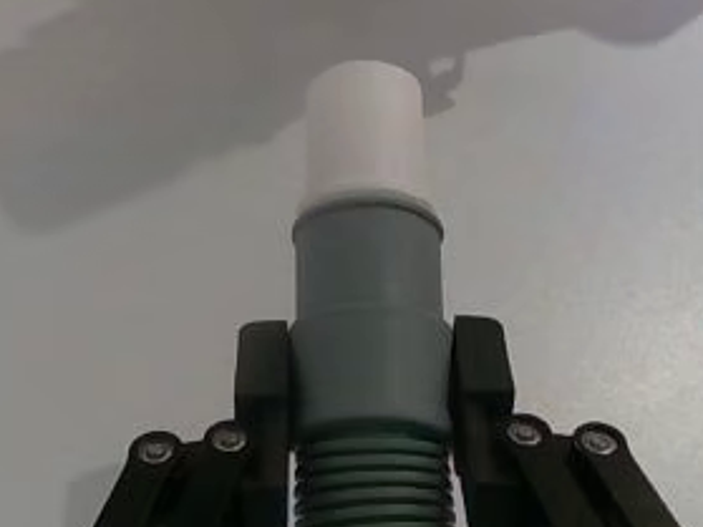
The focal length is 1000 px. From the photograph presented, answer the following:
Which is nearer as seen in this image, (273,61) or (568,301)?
(568,301)

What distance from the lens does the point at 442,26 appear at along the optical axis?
1.094 ft

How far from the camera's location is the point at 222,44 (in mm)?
322

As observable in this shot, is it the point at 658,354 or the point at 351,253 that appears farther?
the point at 658,354

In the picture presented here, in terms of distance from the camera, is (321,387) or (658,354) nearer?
(321,387)

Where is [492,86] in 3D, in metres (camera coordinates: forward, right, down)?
(0.319, 0.045, -0.057)

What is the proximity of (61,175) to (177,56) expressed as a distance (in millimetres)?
61

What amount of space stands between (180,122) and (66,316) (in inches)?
3.06

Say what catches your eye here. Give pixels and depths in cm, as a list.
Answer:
- pipe [361,296]: 16.8 cm

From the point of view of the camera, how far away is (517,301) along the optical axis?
27.8 cm

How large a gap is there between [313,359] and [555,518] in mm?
47

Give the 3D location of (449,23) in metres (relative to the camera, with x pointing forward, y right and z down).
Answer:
(0.334, 0.033, -0.081)

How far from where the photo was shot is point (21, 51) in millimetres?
302

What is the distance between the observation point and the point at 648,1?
1.113 ft

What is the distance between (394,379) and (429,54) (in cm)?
18.8

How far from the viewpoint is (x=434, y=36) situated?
1.088ft

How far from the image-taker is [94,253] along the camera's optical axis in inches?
10.51

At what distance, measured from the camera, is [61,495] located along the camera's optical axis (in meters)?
0.226
